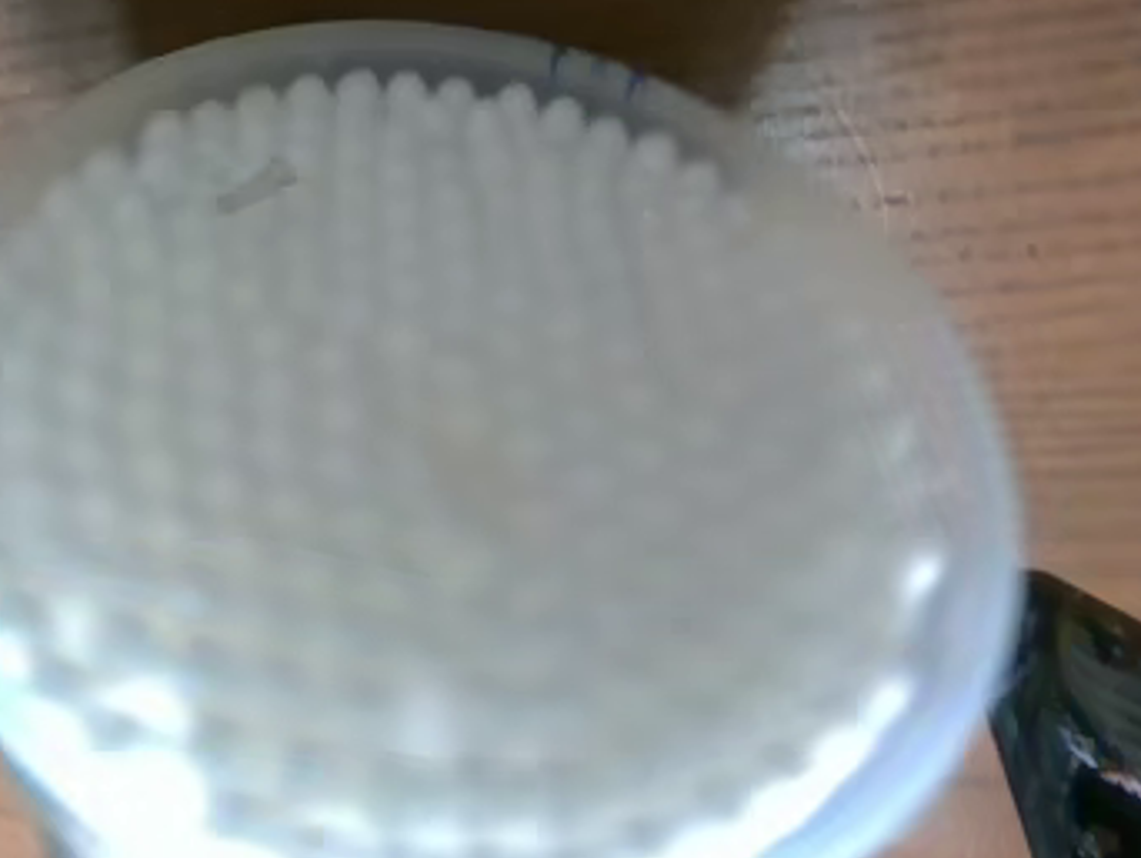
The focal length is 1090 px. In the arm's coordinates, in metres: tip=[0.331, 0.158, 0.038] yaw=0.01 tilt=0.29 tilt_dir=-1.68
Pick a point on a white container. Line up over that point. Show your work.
White container: pixel (375, 652)
Going straight down, the gripper lands at: (436, 290)
Error right in the picture ≈ -0.003 m
Error up in the picture ≈ 0.023 m, ignoring height (the point only appears below the landing spot because of the viewpoint)
Picture right, in the arm's axes = (cos(yaw), sin(yaw)) = (cos(0.01), sin(0.01)) = (1.000, 0.010)
Picture up, in the arm's axes = (-sin(yaw), cos(yaw)) = (-0.010, 1.000)
Move = error right * picture right + error up * picture up = -0.003 * (1.000, 0.010) + 0.023 * (-0.010, 1.000) = (-0.003, 0.023) m
Target = tip + move = (0.331, 0.158) + (-0.003, 0.023) = (0.328, 0.181) m
Length of the move = sqrt((-0.003)^2 + 0.023^2) = 0.023 m
Lined up before moving (within 0.02 m)? 0.023 >= 0.02, so no
